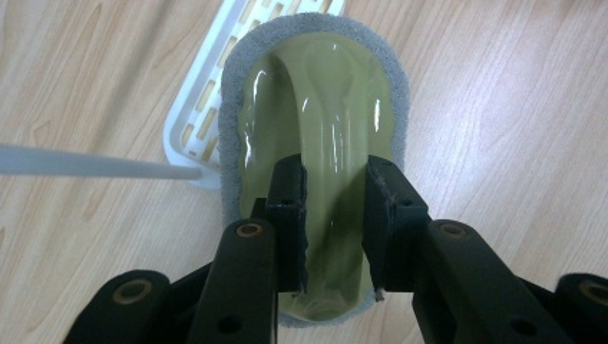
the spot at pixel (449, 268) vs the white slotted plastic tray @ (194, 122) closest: spot at pixel (449, 268)
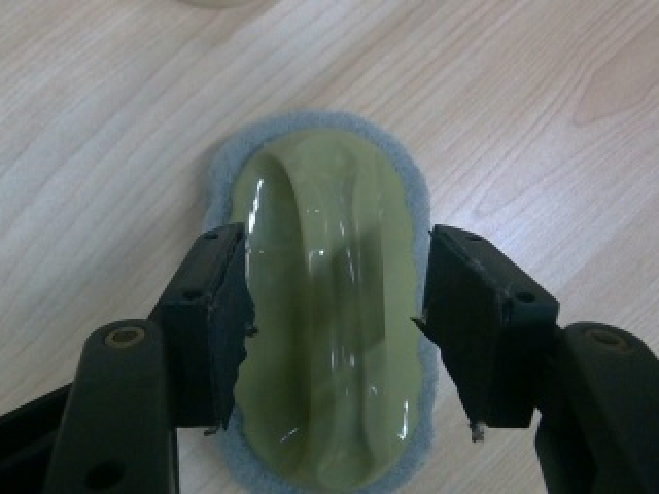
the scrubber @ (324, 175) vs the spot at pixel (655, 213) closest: scrubber @ (324, 175)
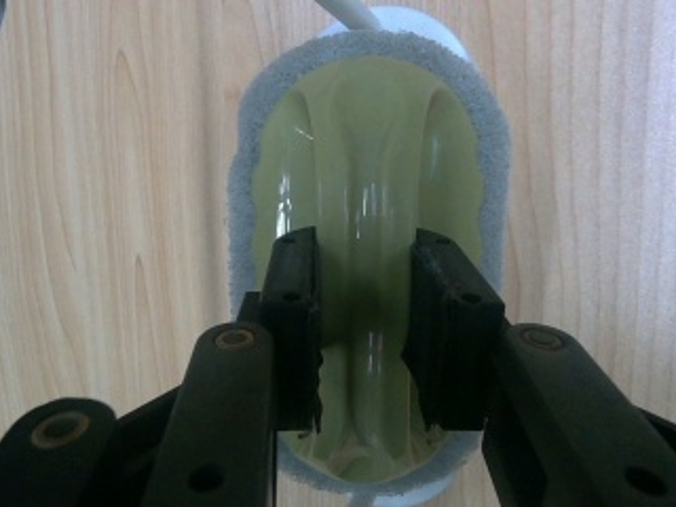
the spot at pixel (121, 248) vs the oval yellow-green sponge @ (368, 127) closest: oval yellow-green sponge @ (368, 127)
